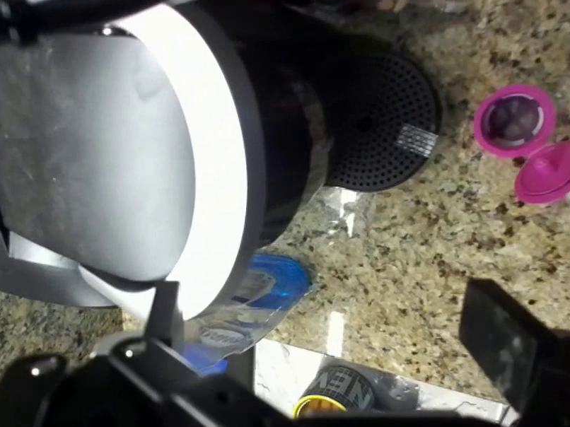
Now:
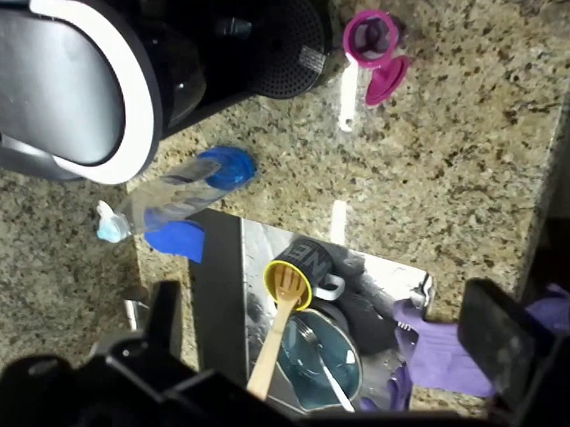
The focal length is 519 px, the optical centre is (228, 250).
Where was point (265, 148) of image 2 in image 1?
[327, 256]
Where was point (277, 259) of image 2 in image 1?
[313, 392]
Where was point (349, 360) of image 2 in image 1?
out of view
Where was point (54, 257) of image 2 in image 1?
hidden
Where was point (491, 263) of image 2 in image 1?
out of view
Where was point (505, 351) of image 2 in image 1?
on the gripper
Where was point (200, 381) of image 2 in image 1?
on the gripper
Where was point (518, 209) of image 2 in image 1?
out of view
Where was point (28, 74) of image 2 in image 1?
[91, 135]
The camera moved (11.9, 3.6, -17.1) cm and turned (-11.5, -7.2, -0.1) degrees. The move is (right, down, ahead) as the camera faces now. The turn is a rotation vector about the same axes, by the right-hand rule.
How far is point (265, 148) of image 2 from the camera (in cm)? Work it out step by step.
Match in image 1: (327, 256)
Lens distortion: small
Corrected for the turn = (327, 256) rotated by (11.5, 7.2, 0.1) degrees = (399, 149)
Disparity in x = 399 - 265 = 134 px
Pixels from centre = 399 - 228 = 171 px
Depth = (focal length * move right - pixels from centre * move ahead) / disparity = (519 * 11.9 - 171 * (-17.1)) / 134 = (6176.1 - (-2924.1)) / 134 = 9100.2 / 134 = 67.9 cm
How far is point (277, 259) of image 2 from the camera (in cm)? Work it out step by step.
Match in image 1: (313, 392)
Lens distortion: small
Corrected for the turn = (313, 392) rotated by (11.5, 7.2, 0.1) degrees = (378, 287)
Disparity in x = 378 - 277 = 101 px
Pixels from centre = 378 - 228 = 150 px
Depth = (focal length * move right - pixels from centre * move ahead) / disparity = (519 * 11.9 - 150 * (-17.1)) / 101 = (6176.1 - (-2565)) / 101 = 8741.1 / 101 = 86.5 cm
